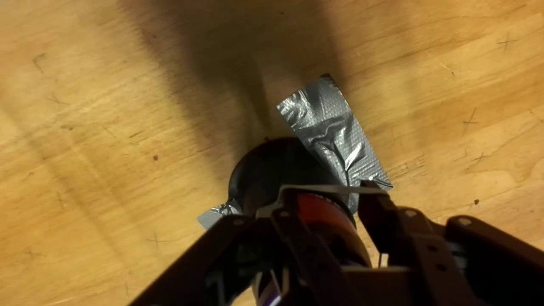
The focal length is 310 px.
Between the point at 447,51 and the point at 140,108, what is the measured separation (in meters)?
0.242

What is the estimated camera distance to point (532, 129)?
0.277 meters

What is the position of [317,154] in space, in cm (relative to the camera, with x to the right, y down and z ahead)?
(3.7, 0.0, 26.4)

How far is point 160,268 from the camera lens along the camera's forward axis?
0.996 feet

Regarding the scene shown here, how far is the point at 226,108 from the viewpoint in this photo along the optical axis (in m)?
0.246

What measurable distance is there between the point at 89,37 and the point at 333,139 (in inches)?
7.74

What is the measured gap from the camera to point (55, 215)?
27.0cm

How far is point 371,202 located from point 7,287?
1.142ft

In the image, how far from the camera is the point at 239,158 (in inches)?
10.38

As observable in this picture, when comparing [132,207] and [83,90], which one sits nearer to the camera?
[83,90]

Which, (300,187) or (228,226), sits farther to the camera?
(300,187)

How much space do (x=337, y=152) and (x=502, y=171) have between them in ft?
0.531

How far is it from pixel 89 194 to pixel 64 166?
30 millimetres

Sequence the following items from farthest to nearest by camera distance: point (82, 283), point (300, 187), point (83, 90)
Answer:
point (82, 283)
point (83, 90)
point (300, 187)

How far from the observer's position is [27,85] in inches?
8.90

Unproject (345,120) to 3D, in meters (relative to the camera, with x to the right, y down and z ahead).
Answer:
(0.059, -0.028, 0.257)

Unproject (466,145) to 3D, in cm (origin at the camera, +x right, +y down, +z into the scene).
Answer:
(17.2, -0.8, 27.8)

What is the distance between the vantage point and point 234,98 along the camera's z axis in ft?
0.798

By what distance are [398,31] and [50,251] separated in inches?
13.80

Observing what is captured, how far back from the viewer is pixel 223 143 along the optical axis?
0.257 metres

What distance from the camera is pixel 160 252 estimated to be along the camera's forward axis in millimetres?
296

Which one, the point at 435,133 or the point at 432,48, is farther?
the point at 435,133

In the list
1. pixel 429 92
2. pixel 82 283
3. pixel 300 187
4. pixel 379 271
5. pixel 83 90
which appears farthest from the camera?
pixel 82 283
